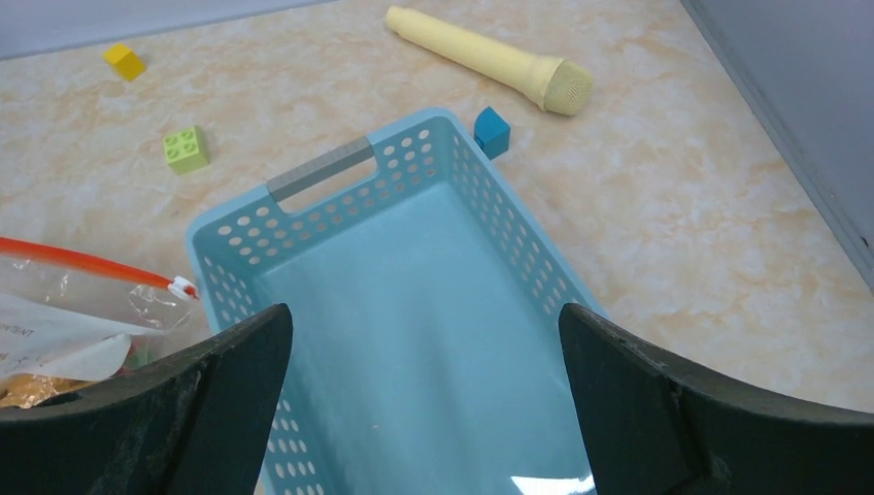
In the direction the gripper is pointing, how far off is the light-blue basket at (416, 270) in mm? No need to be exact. around 144mm
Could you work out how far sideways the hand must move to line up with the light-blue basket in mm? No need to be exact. left by 12mm
